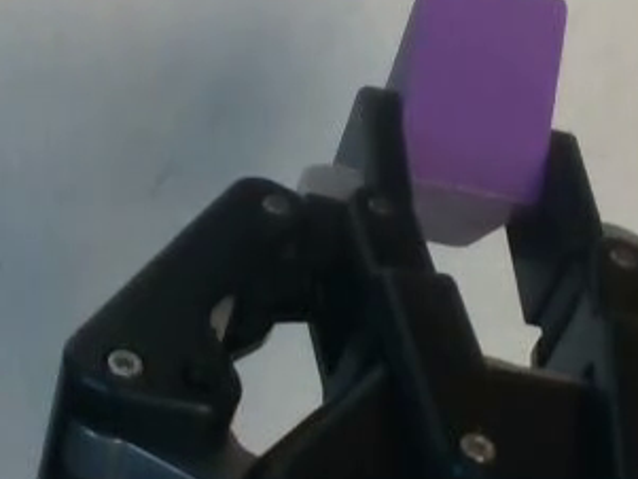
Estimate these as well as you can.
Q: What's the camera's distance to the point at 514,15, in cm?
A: 23 centimetres
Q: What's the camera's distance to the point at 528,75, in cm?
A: 22 centimetres
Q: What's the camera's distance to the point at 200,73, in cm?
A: 35 centimetres
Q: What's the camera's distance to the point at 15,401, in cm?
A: 40 centimetres
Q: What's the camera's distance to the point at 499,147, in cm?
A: 22 centimetres
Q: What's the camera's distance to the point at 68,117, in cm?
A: 35 centimetres
